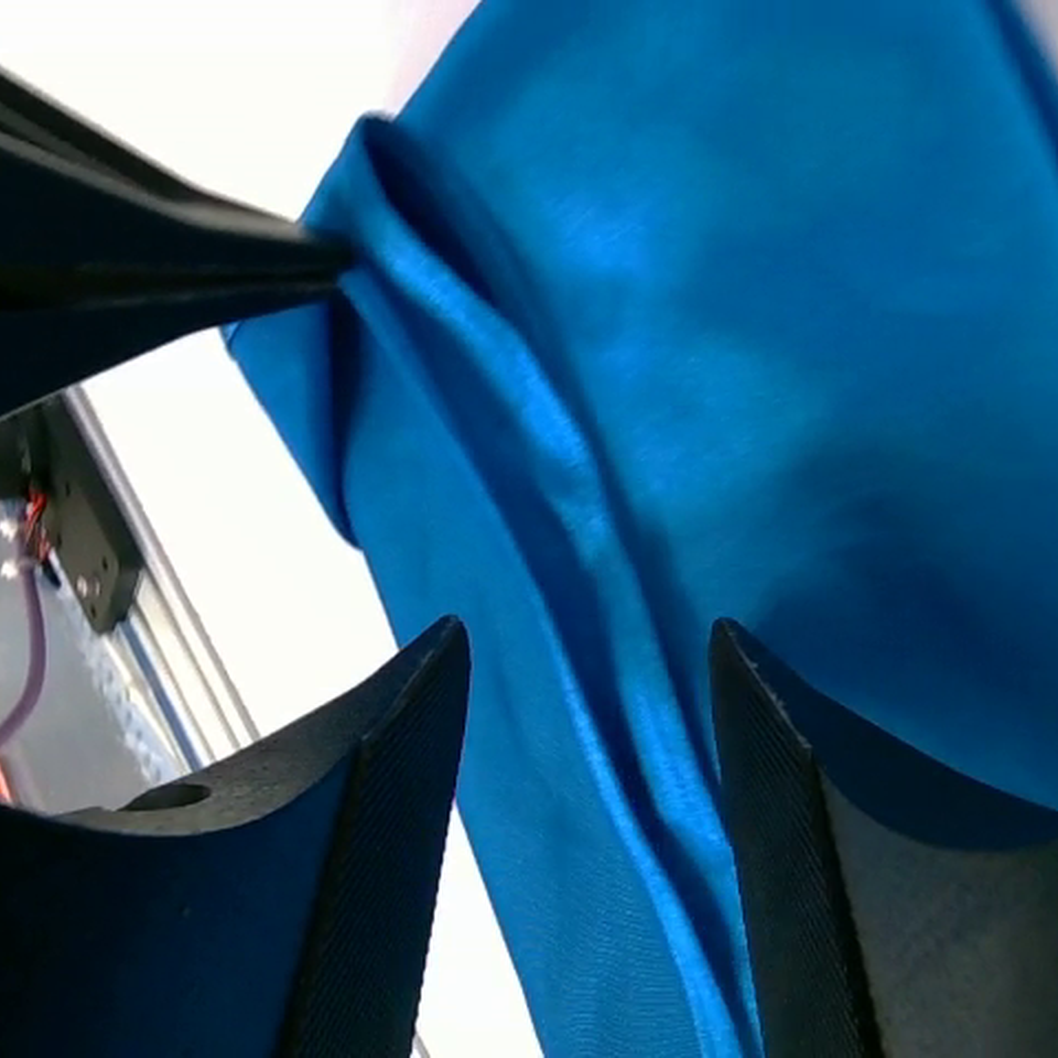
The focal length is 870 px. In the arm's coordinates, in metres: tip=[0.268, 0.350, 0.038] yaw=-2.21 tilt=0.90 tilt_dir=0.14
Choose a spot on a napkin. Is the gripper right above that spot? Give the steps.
Napkin: pixel (843, 375)
Where the gripper would land: (654, 602)
Gap right in the picture ~ 0.034 m
Gap up in the picture ~ 0.045 m
Picture right, in the arm's axes = (cos(yaw), sin(yaw)) = (cos(-2.21), sin(-2.21)) = (-0.597, -0.803)
Picture up, in the arm's axes = (-sin(yaw), cos(yaw)) = (0.803, -0.597)
Move = gap right * picture right + gap up * picture up = 0.034 * (-0.597, -0.803) + 0.045 * (0.803, -0.597) = (0.016, -0.054) m
Goal = tip + move = (0.268, 0.350) + (0.016, -0.054) = (0.284, 0.296) m
Distance to move = sqrt(0.016**2 + (-0.054)**2) = 0.056 m
Lined up (within 0.02 m)? 0.056 >= 0.02, so no
